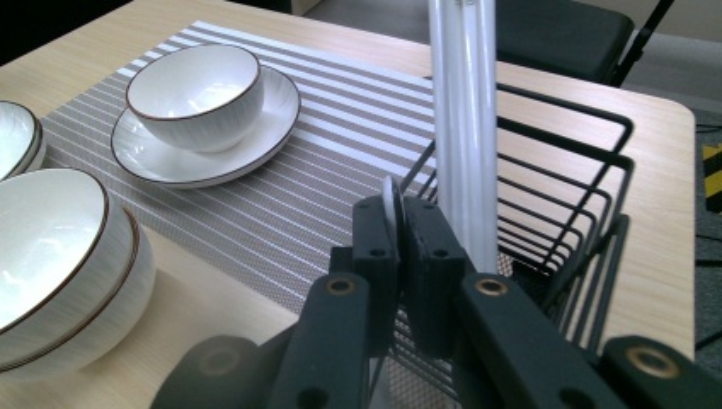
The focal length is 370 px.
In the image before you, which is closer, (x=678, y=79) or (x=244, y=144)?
(x=244, y=144)

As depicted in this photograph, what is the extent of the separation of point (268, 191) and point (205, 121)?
3.11 inches

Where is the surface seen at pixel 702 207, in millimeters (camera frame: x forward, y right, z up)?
(1088, 1015, -11)

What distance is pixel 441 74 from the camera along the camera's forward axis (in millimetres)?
169

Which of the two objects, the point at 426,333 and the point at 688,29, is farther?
the point at 688,29

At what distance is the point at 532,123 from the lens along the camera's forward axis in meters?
0.37

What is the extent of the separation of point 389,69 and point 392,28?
5.123 feet

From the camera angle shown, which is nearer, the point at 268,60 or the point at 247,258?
the point at 247,258

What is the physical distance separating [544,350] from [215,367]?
0.05m

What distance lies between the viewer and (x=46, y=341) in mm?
185

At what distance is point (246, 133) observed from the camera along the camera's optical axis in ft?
1.12

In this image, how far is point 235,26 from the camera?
1.765 feet

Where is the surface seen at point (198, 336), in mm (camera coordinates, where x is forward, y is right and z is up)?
(255, -112, -92)

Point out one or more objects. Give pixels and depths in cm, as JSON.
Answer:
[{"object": "striped mat", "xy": [341, 183], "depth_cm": 33.7}, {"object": "tall white sticks", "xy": [464, 128], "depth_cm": 16.8}]

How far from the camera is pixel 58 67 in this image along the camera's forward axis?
49.3 cm

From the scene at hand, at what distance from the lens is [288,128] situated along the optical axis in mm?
352

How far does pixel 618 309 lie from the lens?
0.25 m

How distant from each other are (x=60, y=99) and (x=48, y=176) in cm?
29.0
